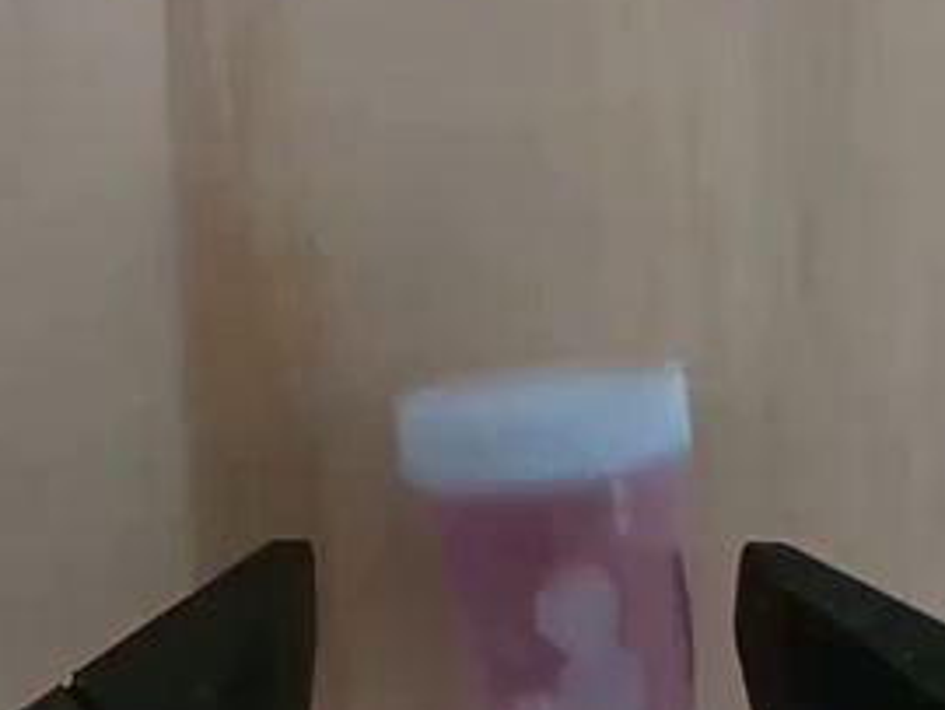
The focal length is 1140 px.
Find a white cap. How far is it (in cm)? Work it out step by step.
Location: (547, 428)
Edges: (538, 372), (549, 484)
Apparent size = √((549 − 538)² + (484 − 372)²) = 113 px
Physical size ≈ 1.1 cm
Depth = focal length × physical size / apparent size = 1140 × 1.1 / 113 = 11.1 cm
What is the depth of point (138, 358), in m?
0.11
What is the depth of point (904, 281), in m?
0.12
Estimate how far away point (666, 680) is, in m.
0.12
